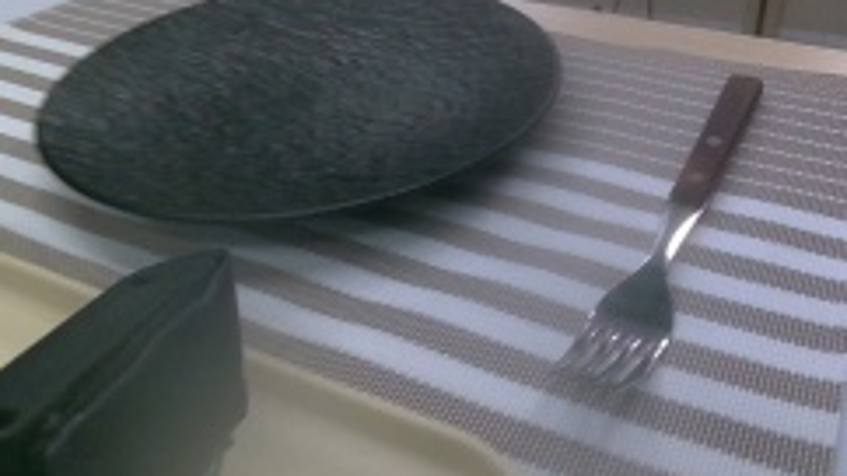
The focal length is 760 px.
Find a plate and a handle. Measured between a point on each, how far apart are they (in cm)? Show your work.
Plate: at (295, 99), depth ≈ 32.7 cm
Handle: at (733, 113), depth ≈ 30.6 cm
Offset across the image ≈ 18.3 cm
Depth offset = 32.7 - 30.6 = 2.1 cm
Distance = √(offset across the image² + depth offset²) = √(18.3² + 2.1²) = 18.4 cm
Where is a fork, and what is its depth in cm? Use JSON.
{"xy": [624, 341], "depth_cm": 22.0}
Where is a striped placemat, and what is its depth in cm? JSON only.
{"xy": [421, 295], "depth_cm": 23.8}
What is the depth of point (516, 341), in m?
0.221
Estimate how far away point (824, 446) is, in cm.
19.0
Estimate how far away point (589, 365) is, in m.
0.213
